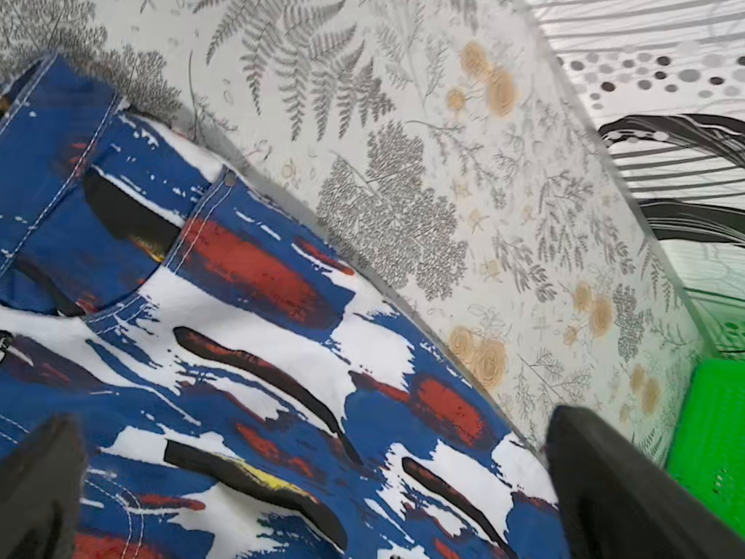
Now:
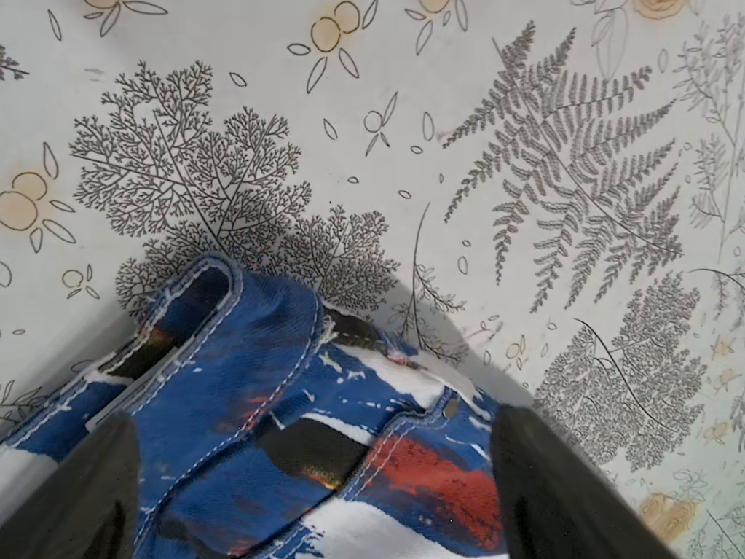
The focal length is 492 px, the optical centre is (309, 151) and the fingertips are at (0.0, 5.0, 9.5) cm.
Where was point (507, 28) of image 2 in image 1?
out of view
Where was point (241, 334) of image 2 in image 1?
[62, 93]
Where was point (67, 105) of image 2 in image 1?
out of view
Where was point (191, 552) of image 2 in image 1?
[45, 295]
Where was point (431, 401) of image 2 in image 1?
[215, 176]
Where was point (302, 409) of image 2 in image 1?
[117, 165]
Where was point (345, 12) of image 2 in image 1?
out of view
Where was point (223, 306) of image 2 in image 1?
[43, 63]
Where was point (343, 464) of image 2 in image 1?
[163, 240]
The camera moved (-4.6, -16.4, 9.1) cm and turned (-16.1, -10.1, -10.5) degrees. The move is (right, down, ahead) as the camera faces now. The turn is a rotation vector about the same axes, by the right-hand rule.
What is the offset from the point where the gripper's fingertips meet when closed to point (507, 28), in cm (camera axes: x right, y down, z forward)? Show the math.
In image 1: out of view, so can't triangulate
Estimated depth ≈ 17.3 cm
Right of the camera ≈ 7.0 cm
Down from the camera ≈ -4.0 cm
Offset = (right, down, depth) - fingertips = (7.0, -4.0, 17.3) - (0.0, 5.0, 9.5) = (7.0, -9.0, 7.8) cm
Would closing now pinch that exact spot? no
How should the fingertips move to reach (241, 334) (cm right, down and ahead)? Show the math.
In image 1: (62, 93)
Lens distortion: small
Without the rotation = (62, 93) rotated by (16.1, 10.1, 10.5) degrees = (174, -85)
Parallax in y = -85 - 334 = -419 px
Pixels from centre = -85 - 151 = -236 px
Depth = (focal length · move down - pixels from centre · move ahead) / parallax = (492 · (-16.4) - (-236) · 9.1) / (-419) = (-8068.8 - (-2147.6)) / (-419) = -5921.2 / (-419) = 14.1 cm
Right of the camera ≈ -1.9 cm
Down from the camera ≈ 4.9 cm
Offset = (right, down, depth) - fingertips = (-1.9, 4.9, 14.1) - (0.0, 5.0, 9.5) = (-1.9, -0.1, 4.6) cm
Would closing now pinch that exact spot? no
